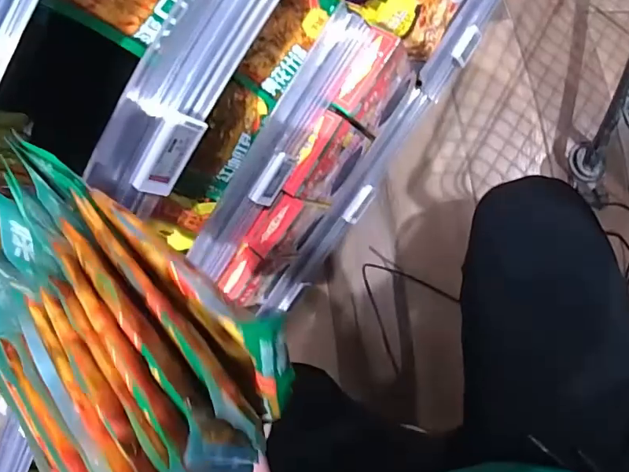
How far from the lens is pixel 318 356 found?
909 mm

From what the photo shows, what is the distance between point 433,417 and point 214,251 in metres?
0.539

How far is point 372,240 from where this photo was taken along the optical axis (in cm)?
88.0

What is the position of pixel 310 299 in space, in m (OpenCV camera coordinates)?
(-0.006, 0.120, 0.916)

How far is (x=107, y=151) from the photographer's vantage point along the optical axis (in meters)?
0.358

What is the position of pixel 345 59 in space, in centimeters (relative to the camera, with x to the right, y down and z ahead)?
(4.3, -21.3, 55.5)

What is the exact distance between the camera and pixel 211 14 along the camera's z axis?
336 millimetres

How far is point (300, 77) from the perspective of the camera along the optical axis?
1.735 feet

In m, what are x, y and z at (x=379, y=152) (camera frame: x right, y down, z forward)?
(0.106, -0.134, 0.763)

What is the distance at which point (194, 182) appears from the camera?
0.542 meters

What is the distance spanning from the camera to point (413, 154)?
851 mm

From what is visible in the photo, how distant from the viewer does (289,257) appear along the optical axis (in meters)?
0.732

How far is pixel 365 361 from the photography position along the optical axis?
0.884 metres
